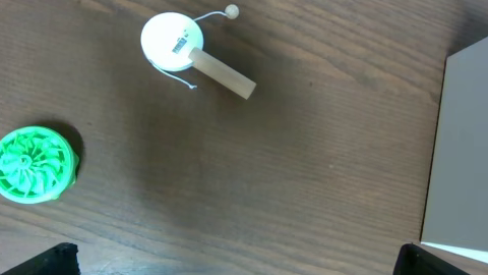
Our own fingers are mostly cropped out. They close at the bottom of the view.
Range to the ribbed green plastic disc near 34,159? Say it as you would aloud.
Answer: two hundred nineteen millimetres
Sideways distance, fingertips to the ribbed green plastic disc near 34,159? Say it as you would aloud.
Answer: one hundred thirty-two millimetres to the left
